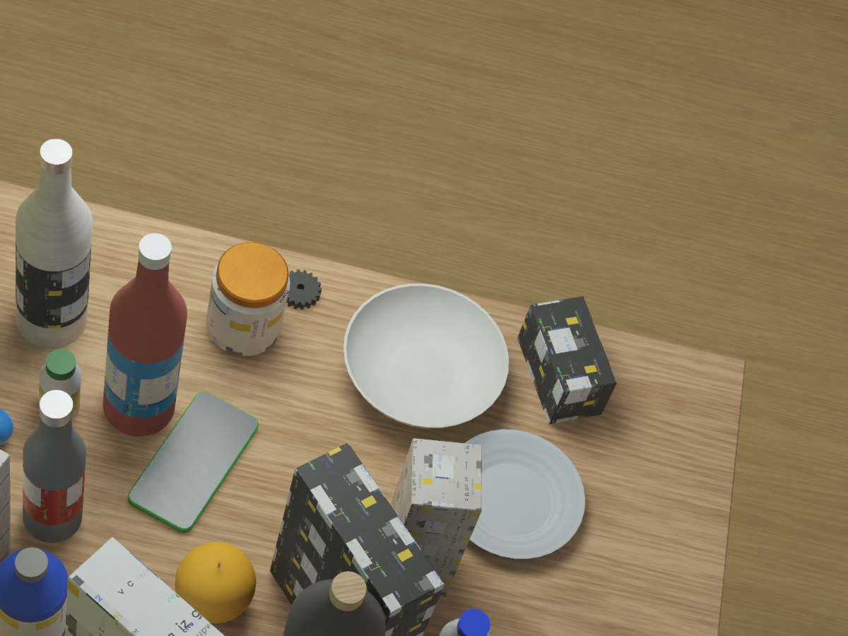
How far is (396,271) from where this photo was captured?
123.63 inches

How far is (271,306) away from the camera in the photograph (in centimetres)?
212.9

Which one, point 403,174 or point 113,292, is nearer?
point 113,292

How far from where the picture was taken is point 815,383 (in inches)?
124.47

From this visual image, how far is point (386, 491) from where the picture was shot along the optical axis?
2.142m

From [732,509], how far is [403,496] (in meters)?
1.153

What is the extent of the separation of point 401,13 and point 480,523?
1.487m

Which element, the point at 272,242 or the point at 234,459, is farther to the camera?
the point at 272,242

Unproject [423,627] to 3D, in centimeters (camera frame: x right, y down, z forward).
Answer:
(0.0, 29.3, 192.1)

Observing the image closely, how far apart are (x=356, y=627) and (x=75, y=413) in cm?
50.4

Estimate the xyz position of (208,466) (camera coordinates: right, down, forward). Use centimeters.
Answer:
(-22.4, 15.5, 211.3)

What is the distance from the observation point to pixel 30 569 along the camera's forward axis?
187.2 centimetres

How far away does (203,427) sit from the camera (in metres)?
2.136

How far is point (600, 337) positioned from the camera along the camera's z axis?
229.3cm

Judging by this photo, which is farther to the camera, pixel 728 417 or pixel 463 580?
pixel 728 417

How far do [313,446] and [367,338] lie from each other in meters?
0.143

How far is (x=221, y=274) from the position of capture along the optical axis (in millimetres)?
2120
